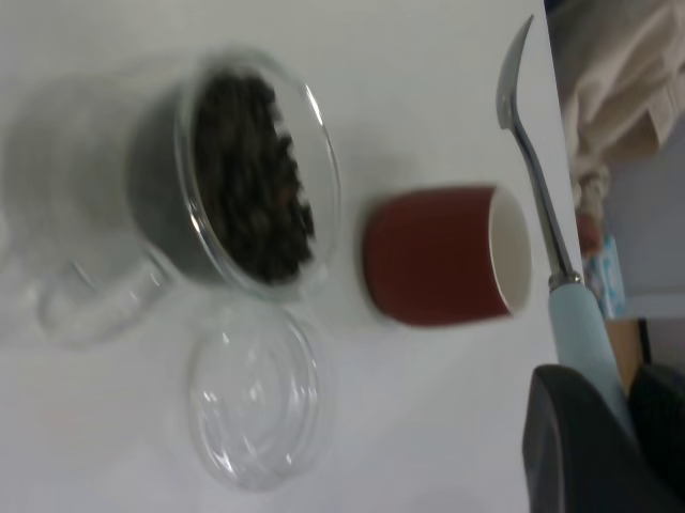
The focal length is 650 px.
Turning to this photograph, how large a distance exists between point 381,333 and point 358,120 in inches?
5.66

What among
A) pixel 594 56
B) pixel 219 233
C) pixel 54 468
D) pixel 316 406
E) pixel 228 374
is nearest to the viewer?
pixel 219 233

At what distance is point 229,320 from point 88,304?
0.255 ft

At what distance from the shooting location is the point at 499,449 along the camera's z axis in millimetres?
604

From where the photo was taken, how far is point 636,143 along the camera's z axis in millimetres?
1134

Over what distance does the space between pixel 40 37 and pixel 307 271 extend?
132mm

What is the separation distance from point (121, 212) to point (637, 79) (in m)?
0.942

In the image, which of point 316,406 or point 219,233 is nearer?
point 219,233

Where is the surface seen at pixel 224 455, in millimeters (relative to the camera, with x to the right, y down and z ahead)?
(-59, 90, 310)

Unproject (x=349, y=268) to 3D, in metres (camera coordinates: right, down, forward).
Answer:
(0.000, 0.003, 0.412)

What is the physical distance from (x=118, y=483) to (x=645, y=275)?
1.556 meters

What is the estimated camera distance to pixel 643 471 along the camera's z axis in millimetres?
88

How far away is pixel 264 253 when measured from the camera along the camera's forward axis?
0.228 m

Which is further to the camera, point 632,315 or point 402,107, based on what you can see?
point 632,315

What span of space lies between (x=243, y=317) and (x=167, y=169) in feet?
0.450

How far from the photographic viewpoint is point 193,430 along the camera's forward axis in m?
0.295

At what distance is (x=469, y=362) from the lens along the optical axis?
0.560 meters

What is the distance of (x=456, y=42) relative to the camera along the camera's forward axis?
58.6cm

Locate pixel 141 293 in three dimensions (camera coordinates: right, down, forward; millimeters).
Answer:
(-87, 12, 276)

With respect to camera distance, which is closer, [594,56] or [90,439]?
[90,439]

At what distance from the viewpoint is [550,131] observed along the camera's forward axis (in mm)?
826

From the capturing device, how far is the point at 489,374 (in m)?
0.596

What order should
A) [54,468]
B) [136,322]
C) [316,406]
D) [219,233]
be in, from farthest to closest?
1. [316,406]
2. [136,322]
3. [54,468]
4. [219,233]
